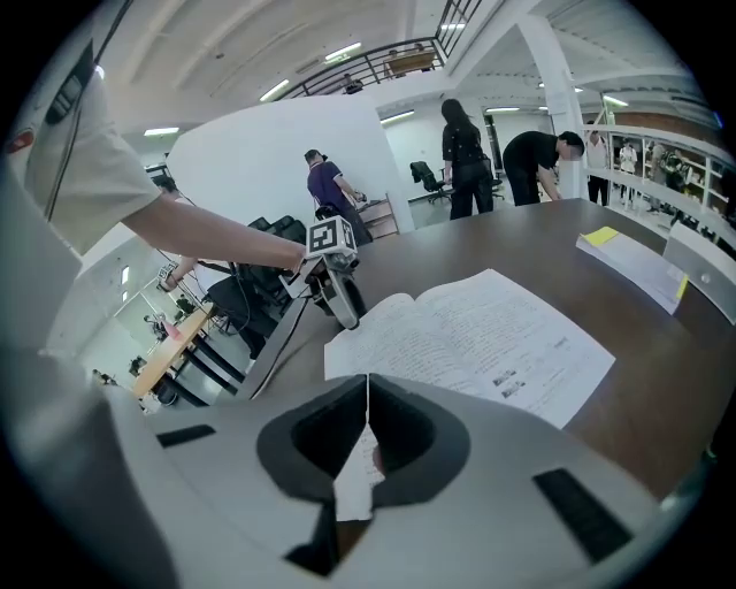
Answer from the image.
(1) what is distance of the point at [262, 270] to the camera
[A] 1.2 m
[B] 3.6 m
[C] 2.1 m
[D] 6.2 m
Solution: C
(2) Which sits closer to the camera, the point at [386, 183] or the point at [412, 209], in this frame?
[A] the point at [386, 183]
[B] the point at [412, 209]
Solution: A
(3) How far are the point at [299, 229] and the point at [297, 319] from each other?
[A] 2.4 m
[B] 1.4 m
[C] 0.8 m
Solution: A
(4) Looking at this photo, is the point at [498, 349] or the point at [297, 319] farther from where the picture was taken?
[A] the point at [498, 349]
[B] the point at [297, 319]
Solution: B
(5) Say how far the point at [498, 349] is from the point at [386, 183].
[A] 2.5 m
[B] 1.0 m
[C] 1.5 m
[D] 4.0 m
Solution: A
(6) Checking: how far is the point at [299, 229] from my camera right now?
[A] 5.6 m
[B] 2.5 m
[C] 3.7 m
Solution: B
